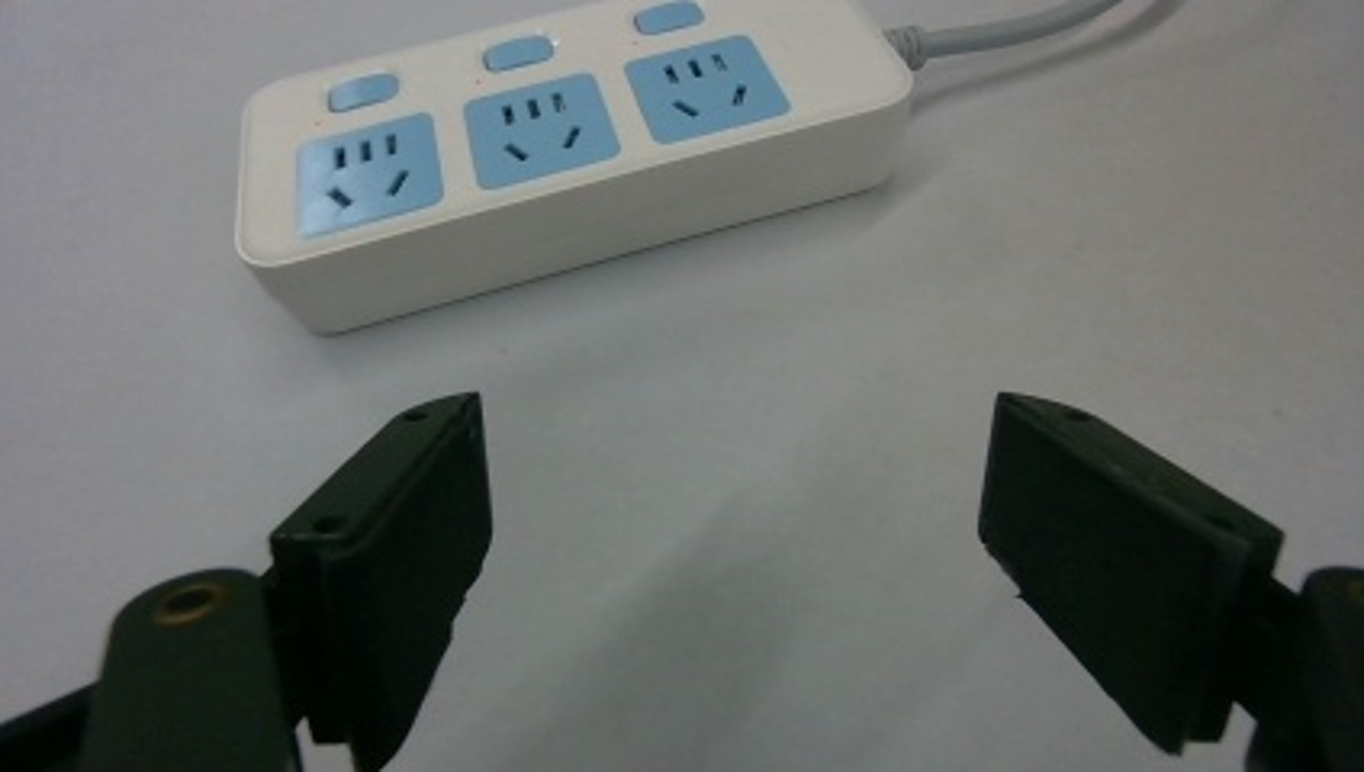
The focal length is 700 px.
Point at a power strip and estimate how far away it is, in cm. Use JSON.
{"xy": [564, 152], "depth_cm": 16.5}
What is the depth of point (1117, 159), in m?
0.199
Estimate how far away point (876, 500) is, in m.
0.151
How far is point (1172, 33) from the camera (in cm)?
22.9
